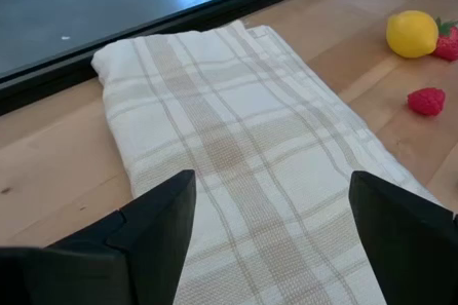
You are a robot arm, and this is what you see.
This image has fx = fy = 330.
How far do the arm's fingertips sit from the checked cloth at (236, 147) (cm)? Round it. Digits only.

11

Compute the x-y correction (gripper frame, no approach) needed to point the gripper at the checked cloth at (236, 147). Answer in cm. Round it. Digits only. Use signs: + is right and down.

-1, 3

